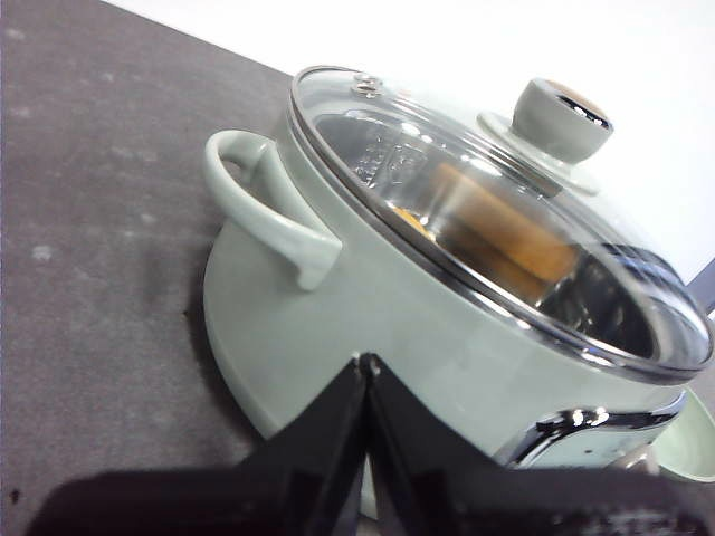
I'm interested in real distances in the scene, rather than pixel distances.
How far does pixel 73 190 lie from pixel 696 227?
1442 mm

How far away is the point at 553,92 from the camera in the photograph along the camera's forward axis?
23.2 cm

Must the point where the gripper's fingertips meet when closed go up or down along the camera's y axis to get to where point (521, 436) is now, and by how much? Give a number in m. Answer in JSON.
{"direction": "down", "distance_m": 0.034}

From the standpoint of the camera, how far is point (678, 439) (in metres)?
0.453

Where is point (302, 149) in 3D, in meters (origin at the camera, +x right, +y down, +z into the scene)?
(-0.025, -0.048, 0.203)

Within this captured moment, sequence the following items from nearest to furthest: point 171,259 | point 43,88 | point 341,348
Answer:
point 341,348
point 171,259
point 43,88

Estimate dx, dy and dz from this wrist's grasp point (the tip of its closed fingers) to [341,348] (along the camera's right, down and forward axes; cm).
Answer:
(-0.9, 0.3, 5.7)

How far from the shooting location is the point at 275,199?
0.202m

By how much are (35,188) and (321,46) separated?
1.788 feet

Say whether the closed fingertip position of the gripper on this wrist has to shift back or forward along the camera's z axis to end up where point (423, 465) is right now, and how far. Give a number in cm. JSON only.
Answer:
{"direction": "back", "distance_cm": 5.4}

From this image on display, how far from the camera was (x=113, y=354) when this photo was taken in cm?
24.6

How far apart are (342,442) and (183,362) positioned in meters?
0.195

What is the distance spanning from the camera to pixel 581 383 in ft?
0.581

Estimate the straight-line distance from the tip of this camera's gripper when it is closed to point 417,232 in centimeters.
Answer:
5.6

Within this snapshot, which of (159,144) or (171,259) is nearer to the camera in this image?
(171,259)

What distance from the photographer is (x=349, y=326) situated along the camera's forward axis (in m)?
0.186

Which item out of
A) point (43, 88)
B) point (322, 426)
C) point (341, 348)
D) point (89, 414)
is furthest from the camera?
point (43, 88)

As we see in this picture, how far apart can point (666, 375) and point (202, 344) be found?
0.219 meters

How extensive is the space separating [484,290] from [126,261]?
22.2cm

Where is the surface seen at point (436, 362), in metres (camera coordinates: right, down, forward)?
(0.024, 0.033, 0.176)

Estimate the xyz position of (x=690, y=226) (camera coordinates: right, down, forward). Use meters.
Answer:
(0.835, -0.110, 1.310)

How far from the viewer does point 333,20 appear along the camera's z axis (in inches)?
28.99

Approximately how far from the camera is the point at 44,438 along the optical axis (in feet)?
0.662

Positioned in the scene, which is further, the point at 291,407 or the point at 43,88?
the point at 43,88

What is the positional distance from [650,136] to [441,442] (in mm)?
1128

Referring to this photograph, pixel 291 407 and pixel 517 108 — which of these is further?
pixel 517 108

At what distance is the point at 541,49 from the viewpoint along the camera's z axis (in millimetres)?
844
